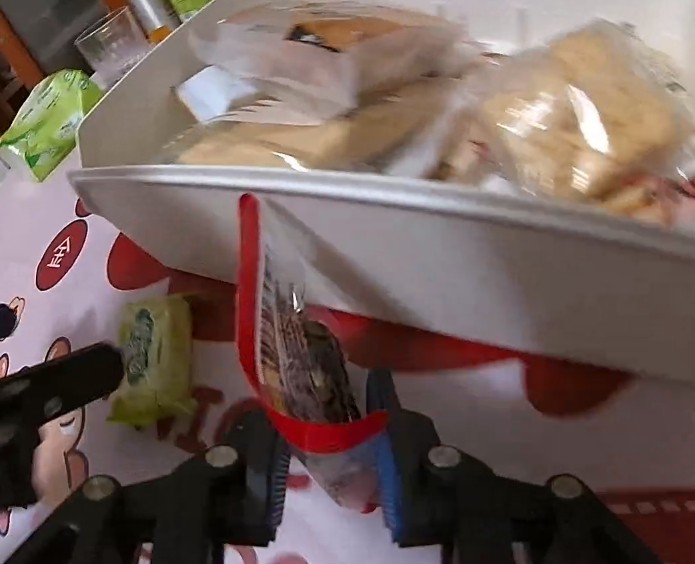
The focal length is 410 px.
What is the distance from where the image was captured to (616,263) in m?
0.072

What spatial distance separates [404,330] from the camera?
15.8 cm

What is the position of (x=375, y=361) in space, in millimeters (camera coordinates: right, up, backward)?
(11, -30, -154)

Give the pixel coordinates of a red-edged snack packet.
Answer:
(303,347)

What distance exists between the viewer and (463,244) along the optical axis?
8.8cm

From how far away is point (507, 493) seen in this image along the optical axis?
71 mm

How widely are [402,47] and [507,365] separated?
13.5 centimetres

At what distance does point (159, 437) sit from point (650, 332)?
189mm

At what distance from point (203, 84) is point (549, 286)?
0.190 meters

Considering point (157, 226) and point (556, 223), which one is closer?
point (556, 223)

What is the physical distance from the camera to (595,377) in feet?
0.420

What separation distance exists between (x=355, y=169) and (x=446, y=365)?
0.080 metres

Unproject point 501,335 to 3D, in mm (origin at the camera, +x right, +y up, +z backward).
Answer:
(52, -18, -130)

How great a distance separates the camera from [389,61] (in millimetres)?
149

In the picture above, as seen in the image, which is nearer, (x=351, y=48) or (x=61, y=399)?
(x=61, y=399)

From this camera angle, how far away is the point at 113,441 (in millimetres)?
161

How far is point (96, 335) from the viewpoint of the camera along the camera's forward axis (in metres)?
0.198

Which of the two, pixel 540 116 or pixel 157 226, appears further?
pixel 157 226
